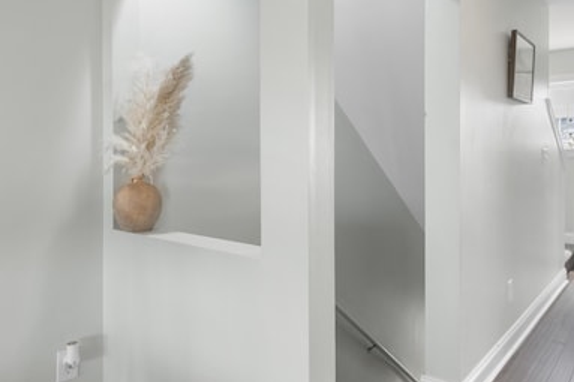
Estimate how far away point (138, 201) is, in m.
1.73
